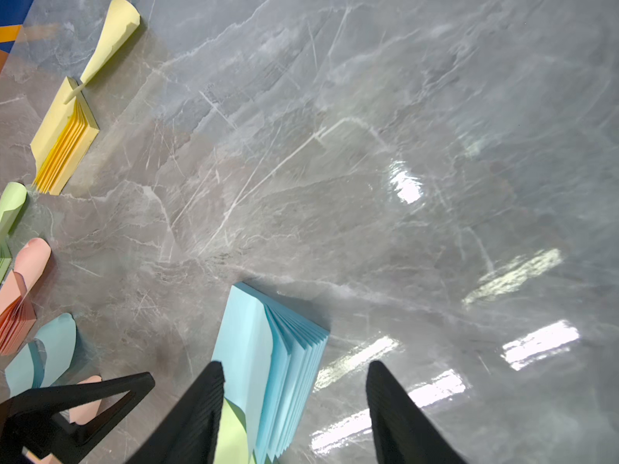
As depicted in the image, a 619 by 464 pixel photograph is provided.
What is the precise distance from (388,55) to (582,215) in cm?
12.8

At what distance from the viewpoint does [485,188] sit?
14.4cm

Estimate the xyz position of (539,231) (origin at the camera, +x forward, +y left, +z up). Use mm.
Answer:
(137, -115, 0)

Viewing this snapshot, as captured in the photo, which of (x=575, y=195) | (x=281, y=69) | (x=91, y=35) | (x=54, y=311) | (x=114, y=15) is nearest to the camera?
(x=575, y=195)

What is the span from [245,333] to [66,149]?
0.888 ft

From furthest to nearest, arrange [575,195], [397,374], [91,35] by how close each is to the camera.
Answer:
[91,35] > [397,374] > [575,195]

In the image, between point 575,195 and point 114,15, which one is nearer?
point 575,195

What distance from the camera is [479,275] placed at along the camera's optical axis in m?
0.146

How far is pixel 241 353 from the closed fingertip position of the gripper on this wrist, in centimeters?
10.8

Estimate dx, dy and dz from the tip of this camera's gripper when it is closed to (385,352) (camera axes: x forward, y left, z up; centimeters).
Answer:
(6.8, -5.1, -2.0)

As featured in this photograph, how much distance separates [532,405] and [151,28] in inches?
15.08

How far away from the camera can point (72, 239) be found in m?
0.284

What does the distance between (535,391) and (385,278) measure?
86 millimetres

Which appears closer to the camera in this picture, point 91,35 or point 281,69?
point 281,69

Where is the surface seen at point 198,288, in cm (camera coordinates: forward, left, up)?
(21.7, 9.5, -4.5)

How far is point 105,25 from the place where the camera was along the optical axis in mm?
250

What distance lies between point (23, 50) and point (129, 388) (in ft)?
1.453

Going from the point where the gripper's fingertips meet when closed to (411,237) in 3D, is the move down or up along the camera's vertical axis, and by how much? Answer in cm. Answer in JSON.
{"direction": "up", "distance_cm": 4.6}

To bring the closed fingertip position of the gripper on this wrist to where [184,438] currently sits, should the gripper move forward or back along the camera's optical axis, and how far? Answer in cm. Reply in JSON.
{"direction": "back", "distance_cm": 3.2}

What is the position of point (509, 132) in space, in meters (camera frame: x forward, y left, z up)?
(0.140, -0.104, 0.048)

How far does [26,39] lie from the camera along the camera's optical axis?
12.74 inches

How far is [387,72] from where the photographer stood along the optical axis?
0.528 ft

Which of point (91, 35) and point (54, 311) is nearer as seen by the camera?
point (91, 35)

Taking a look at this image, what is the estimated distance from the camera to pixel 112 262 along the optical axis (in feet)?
0.847

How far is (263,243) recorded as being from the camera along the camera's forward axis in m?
0.194

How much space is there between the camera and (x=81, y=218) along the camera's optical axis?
0.910 ft
